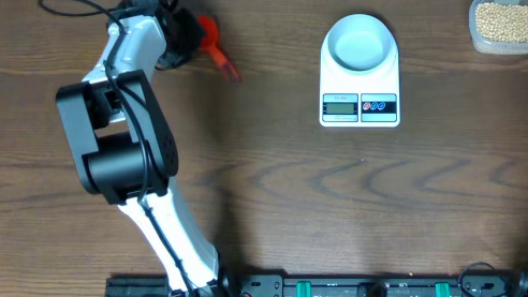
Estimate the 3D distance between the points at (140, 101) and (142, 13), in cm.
22.5
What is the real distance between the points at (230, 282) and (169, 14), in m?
0.413
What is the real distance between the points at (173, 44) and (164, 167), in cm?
33.4
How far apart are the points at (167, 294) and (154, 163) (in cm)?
27.3
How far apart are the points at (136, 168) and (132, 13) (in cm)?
27.5
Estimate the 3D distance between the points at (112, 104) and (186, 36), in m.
0.329
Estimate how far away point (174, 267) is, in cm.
63.9
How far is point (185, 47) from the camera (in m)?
0.871
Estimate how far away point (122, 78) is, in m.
0.529
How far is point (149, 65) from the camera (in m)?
0.633
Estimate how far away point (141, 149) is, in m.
0.530
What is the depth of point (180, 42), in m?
0.838
